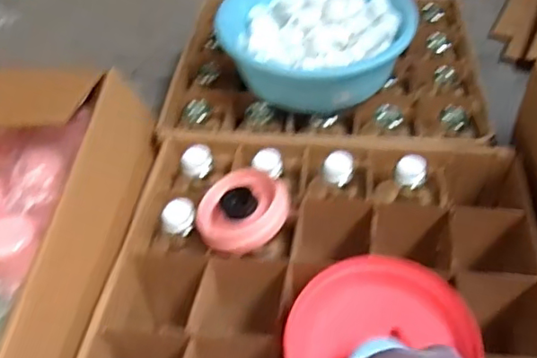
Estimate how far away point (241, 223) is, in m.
0.847
